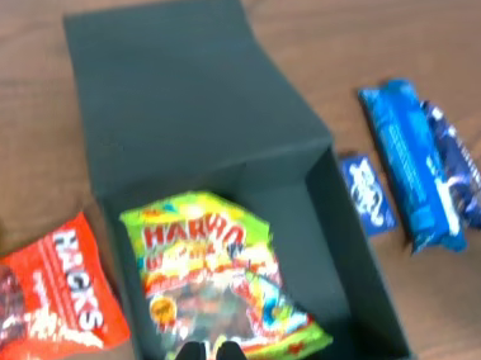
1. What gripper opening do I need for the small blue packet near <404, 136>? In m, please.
0.046 m
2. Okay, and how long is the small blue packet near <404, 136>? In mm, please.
172 mm
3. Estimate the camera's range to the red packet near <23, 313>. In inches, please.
12.6 in
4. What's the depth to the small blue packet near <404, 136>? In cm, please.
40.0 cm
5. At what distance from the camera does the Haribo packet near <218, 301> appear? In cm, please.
34.7 cm
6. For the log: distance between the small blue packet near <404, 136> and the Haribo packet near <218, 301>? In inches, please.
9.5 in
